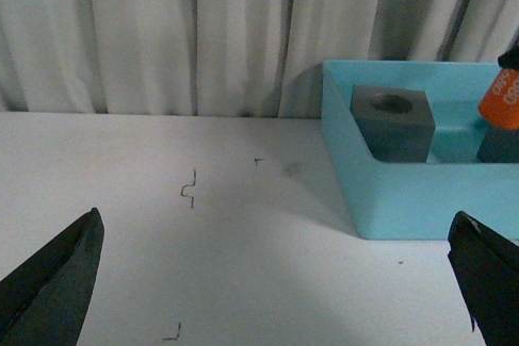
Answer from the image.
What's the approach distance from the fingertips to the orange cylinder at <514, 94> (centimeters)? about 25.2 cm
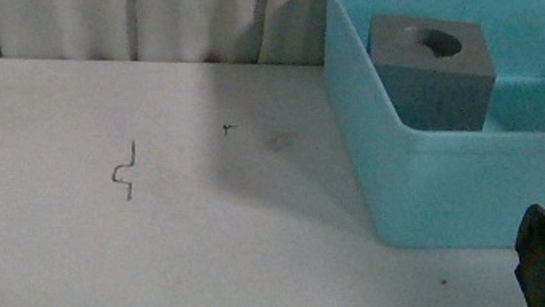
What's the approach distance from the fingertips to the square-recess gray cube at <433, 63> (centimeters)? about 33.8 cm
